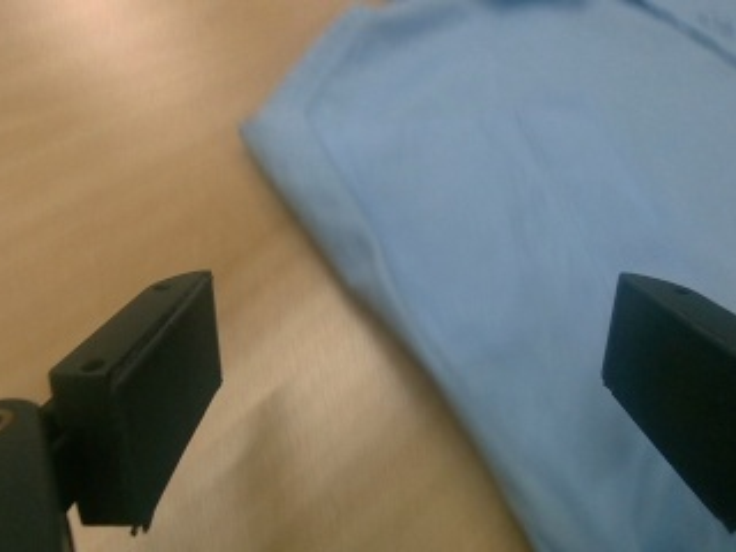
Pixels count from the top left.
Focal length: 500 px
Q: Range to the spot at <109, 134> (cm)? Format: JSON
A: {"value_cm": 17.1}
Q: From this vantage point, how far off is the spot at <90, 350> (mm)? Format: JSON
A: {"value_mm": 69}
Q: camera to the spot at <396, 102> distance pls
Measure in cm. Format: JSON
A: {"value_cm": 17.7}
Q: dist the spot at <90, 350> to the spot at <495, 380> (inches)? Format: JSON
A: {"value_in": 3.7}
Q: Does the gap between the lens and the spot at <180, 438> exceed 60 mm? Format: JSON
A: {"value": true}
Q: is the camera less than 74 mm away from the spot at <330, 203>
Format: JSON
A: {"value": false}
